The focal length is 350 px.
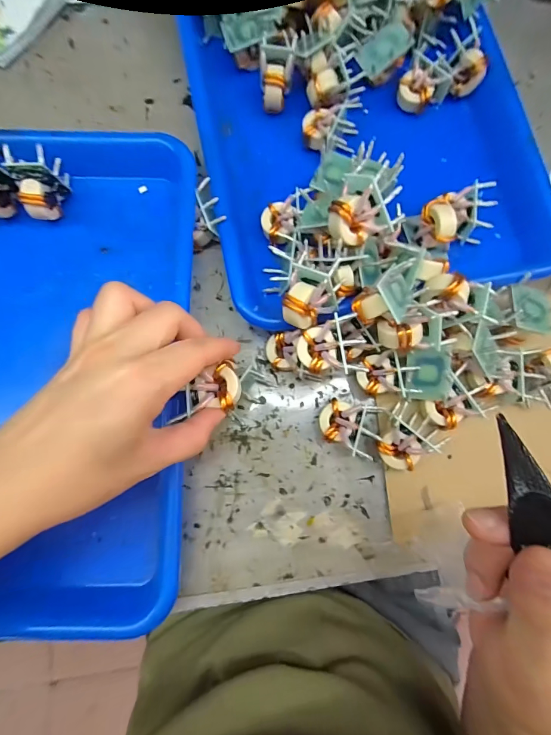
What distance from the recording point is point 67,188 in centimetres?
26.1

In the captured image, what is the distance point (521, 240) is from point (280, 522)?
28.3 cm

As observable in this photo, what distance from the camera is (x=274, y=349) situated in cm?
25.2

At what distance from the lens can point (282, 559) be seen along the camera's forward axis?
0.791ft

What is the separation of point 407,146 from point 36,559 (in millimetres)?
414

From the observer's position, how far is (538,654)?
4.98 inches

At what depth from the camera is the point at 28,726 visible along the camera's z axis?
0.829 m

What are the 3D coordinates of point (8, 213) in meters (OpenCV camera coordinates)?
(-0.196, -0.112, 0.255)

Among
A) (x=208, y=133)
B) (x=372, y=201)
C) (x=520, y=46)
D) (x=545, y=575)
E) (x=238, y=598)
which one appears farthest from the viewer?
(x=520, y=46)

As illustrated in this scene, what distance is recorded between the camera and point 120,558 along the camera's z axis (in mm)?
229

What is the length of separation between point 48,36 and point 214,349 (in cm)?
33.6

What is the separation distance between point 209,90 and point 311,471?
30.7 cm

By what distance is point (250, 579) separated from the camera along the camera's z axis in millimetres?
238

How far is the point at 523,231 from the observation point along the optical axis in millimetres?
274

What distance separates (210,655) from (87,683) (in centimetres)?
96.9

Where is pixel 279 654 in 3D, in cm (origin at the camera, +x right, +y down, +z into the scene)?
(0.3, 23.9, 28.7)

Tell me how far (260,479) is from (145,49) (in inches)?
14.62

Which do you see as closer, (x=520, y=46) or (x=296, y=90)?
(x=296, y=90)

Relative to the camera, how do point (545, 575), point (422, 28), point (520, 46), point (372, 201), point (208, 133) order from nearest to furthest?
point (545, 575) < point (372, 201) < point (208, 133) < point (422, 28) < point (520, 46)

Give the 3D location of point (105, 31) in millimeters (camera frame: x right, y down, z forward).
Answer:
(-148, -290, 303)

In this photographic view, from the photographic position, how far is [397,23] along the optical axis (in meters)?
0.273

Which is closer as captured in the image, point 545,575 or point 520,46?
point 545,575

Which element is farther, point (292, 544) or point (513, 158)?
point (513, 158)
